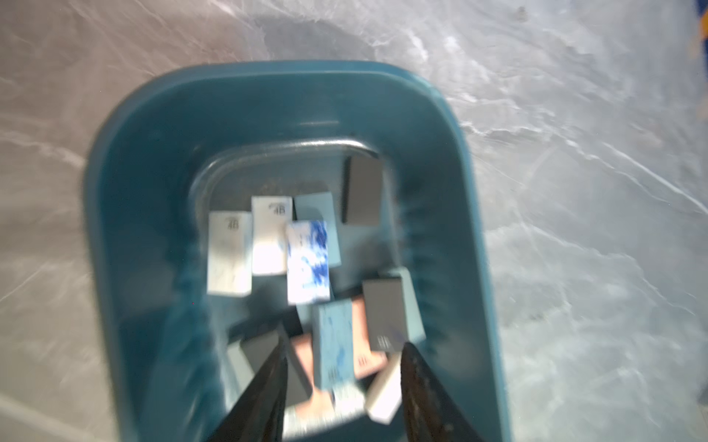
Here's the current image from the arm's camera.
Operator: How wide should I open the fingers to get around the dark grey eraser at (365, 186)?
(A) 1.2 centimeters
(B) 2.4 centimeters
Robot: (B)
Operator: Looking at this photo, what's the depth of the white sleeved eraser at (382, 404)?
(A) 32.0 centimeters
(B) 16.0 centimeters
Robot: (B)
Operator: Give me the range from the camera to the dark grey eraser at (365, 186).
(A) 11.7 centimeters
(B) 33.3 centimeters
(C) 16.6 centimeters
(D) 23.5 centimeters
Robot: (C)
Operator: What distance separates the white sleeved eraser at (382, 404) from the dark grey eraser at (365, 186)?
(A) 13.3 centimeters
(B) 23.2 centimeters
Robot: (A)
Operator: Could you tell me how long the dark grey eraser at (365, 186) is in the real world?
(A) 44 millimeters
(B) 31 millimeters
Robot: (A)
